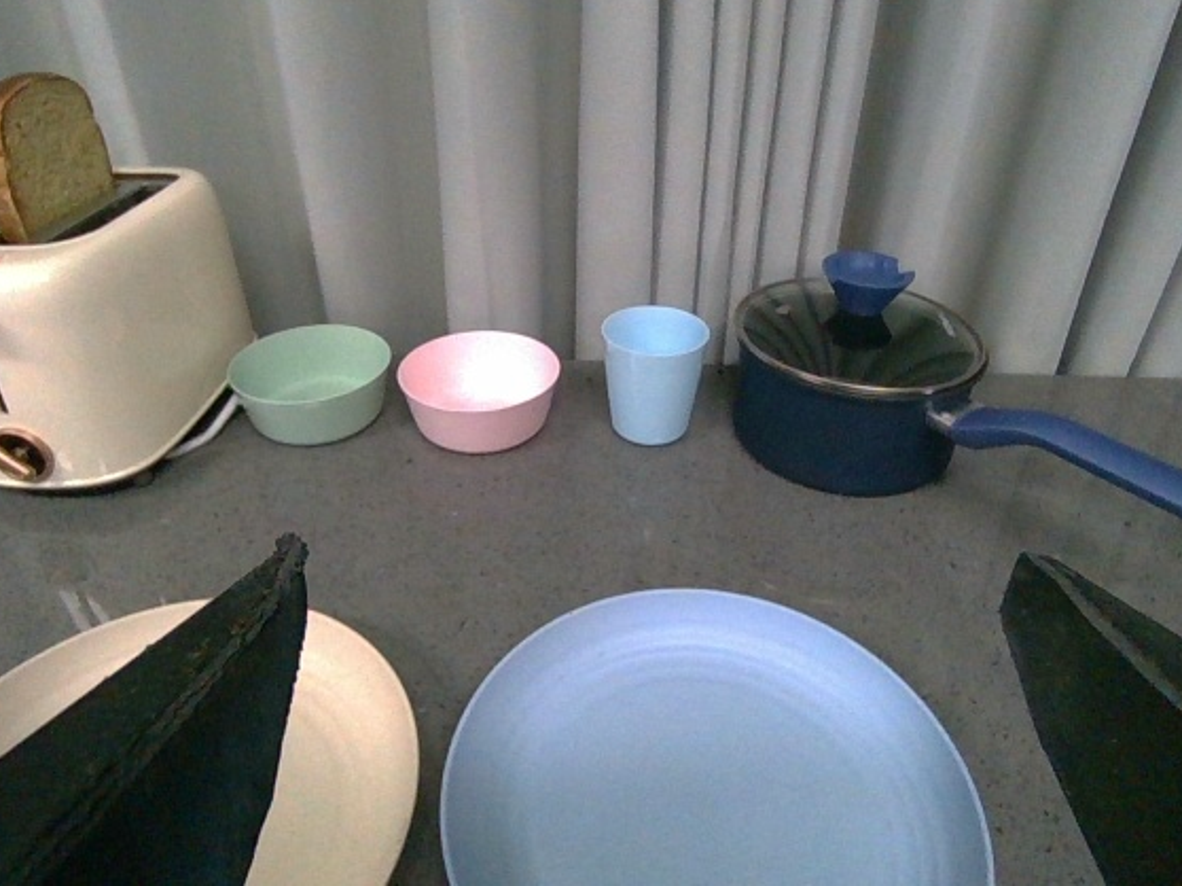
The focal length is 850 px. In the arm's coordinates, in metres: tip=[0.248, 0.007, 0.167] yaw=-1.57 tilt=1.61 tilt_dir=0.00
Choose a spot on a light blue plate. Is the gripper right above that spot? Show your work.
Light blue plate: at (674, 736)
Where the gripper would land: below the picture
Gap right in the picture: about 0.030 m
Gap up in the picture: about 0.199 m
Picture right, in the arm's axes = (cos(yaw), sin(yaw)) = (cos(-1.57), sin(-1.57)) = (0.001, -1.000)
Picture up, in the arm's axes = (-sin(yaw), cos(yaw)) = (1.000, 0.001)
Move = gap right * picture right + gap up * picture up = 0.030 * (0.001, -1.000) + 0.199 * (1.000, 0.001) = (0.199, -0.030) m
New position = tip + move = (0.248, 0.007) + (0.199, -0.030) = (0.447, -0.023) m
Length of the move = sqrt(0.199^2 + (-0.030)^2) = 0.201 m
Lined up (within 0.02 m)? 0.201 >= 0.02, so no
